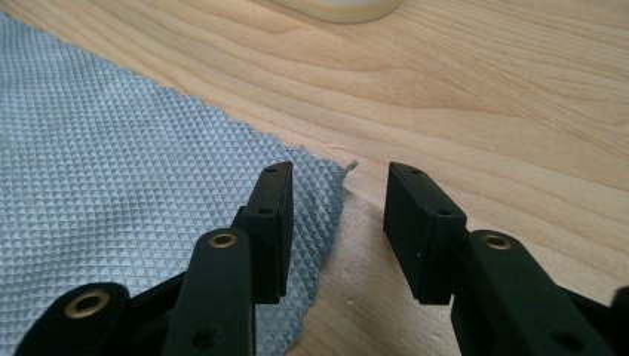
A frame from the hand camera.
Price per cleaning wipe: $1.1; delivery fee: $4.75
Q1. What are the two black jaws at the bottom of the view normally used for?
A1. They are used for gripping and picking up objects.

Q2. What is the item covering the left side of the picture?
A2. A blue textured cloth

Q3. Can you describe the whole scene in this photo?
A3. Two black gripper fingers reach in from the bottom of the view over a light wood-grain surface. A pale blue textured cloth lies on the left, with one corner near the gap between the fingers. Part of a rounded, cream-colored object shows at the top edge.

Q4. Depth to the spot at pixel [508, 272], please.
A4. It's about 5.8 cm away.

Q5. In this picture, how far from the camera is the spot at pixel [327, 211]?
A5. 11.2 cm or so.

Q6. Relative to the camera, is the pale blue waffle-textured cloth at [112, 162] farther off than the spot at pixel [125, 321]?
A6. yep

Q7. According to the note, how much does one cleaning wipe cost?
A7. $1.1

